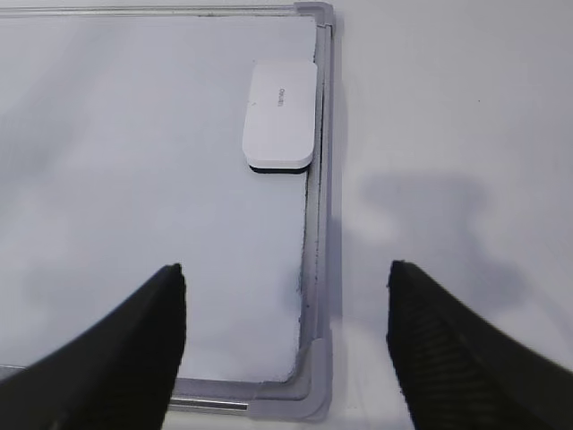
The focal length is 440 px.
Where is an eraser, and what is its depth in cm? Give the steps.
Pixel: (282, 113)
Edge pixels: (245, 113), (315, 116)
Size in pixels = √((315 − 245)² + (116 − 113)²) = 70 px
Physical size ≈ 6.2 cm
Depth = focal length × physical size / size in pixels = 440 × 6.2 / 70 = 39.0 cm
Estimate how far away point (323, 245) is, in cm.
34.4
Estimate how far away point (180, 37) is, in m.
0.505
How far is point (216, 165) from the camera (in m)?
0.392
